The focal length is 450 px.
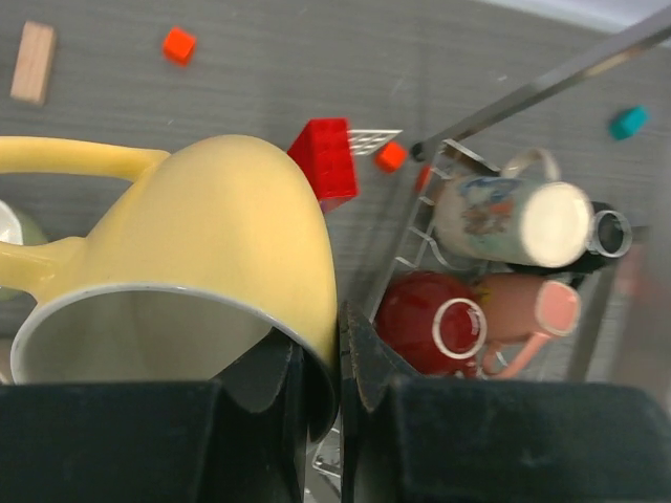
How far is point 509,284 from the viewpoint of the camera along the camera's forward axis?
46.1 centimetres

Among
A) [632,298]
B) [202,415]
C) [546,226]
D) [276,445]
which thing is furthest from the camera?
[546,226]

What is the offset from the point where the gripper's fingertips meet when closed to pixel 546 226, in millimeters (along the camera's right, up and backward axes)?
(184, 40, -238)

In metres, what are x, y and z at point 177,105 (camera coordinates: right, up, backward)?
(-0.169, 0.156, -0.481)

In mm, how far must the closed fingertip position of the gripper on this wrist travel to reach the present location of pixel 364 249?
387

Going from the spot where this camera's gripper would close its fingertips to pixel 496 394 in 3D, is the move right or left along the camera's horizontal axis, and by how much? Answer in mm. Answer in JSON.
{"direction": "right", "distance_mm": 17}

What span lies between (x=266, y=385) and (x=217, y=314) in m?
0.10

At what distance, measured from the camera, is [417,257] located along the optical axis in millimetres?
545

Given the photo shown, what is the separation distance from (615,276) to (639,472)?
0.67 m

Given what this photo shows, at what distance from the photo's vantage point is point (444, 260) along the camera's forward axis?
1.832ft

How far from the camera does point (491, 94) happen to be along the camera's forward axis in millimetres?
612

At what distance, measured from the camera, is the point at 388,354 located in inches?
3.84

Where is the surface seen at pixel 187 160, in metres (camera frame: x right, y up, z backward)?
(-0.044, 0.027, -0.132)

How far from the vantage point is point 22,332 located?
0.10 meters

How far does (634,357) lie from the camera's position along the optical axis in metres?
0.20

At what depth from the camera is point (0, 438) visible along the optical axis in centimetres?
3.1

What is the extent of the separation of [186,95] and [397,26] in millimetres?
283

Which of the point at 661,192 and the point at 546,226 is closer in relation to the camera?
the point at 661,192

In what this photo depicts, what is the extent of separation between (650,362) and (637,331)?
14 millimetres

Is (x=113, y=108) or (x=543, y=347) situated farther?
(x=543, y=347)

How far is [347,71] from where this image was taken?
548mm

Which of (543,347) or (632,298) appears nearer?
(632,298)

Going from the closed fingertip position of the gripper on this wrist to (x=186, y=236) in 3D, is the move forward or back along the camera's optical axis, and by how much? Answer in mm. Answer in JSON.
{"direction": "back", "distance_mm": 45}

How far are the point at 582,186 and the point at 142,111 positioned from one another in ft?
1.93

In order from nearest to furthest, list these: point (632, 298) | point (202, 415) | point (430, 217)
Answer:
point (202, 415)
point (632, 298)
point (430, 217)

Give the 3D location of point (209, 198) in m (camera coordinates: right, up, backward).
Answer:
(-0.033, 0.014, -0.116)

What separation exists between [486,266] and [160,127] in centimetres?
40.9
